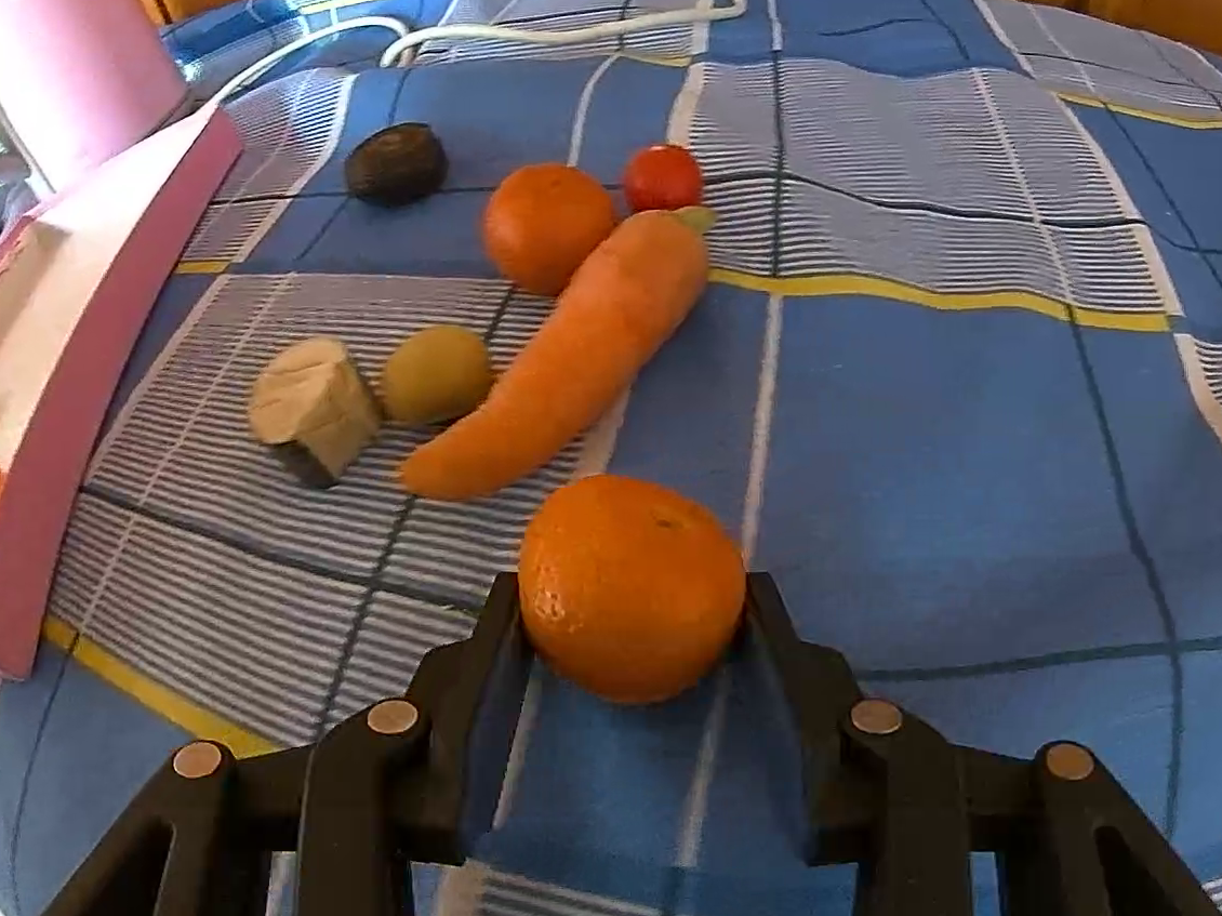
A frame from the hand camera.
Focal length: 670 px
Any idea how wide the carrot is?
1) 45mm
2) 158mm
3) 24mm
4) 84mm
3
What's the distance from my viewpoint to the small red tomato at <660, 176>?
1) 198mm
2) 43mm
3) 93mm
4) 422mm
1
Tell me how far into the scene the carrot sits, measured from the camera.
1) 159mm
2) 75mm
1
